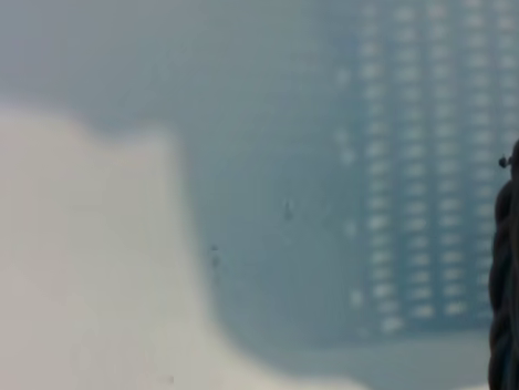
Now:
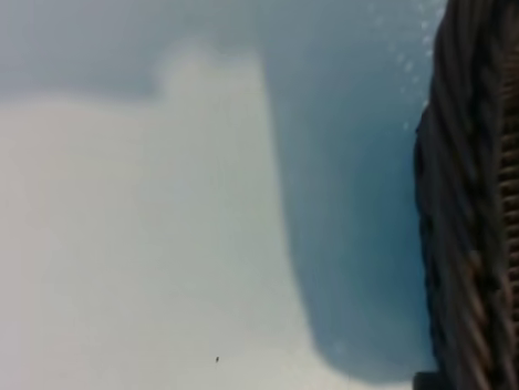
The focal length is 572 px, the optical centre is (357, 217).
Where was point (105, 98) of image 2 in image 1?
out of view
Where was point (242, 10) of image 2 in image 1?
out of view
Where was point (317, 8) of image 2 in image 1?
out of view
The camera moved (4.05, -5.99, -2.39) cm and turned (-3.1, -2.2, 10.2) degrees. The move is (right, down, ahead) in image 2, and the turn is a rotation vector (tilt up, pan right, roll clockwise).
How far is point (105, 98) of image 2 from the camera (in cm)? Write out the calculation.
Match in image 1: out of view, so can't triangulate
Depth by eye: about 19.5 cm
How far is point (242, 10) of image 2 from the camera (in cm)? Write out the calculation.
Match in image 1: out of view, so can't triangulate
Depth by eye: about 20.6 cm
